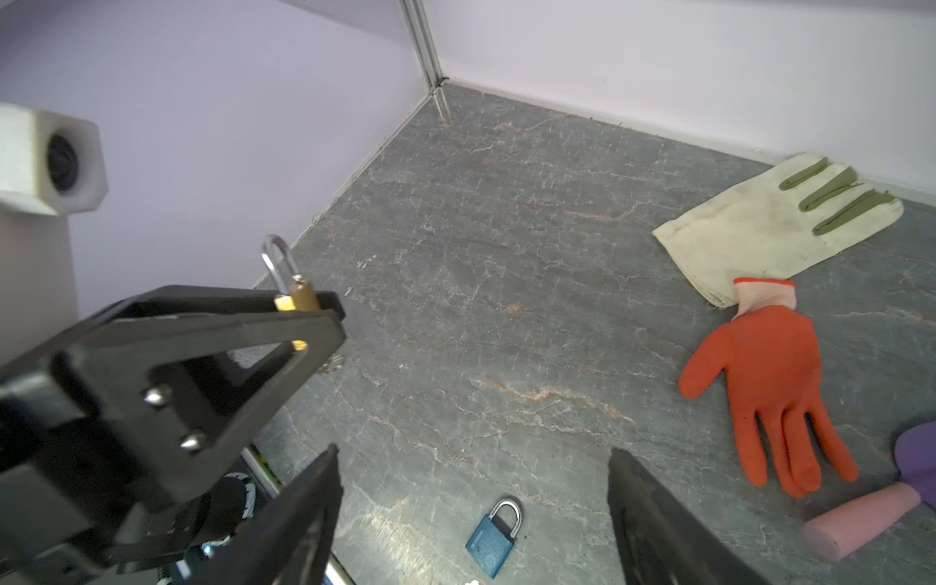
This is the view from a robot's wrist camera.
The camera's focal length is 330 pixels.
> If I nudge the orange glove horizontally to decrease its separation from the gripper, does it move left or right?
left
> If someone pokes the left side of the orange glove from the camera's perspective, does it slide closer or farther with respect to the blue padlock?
farther
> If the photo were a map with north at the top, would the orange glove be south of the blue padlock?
no
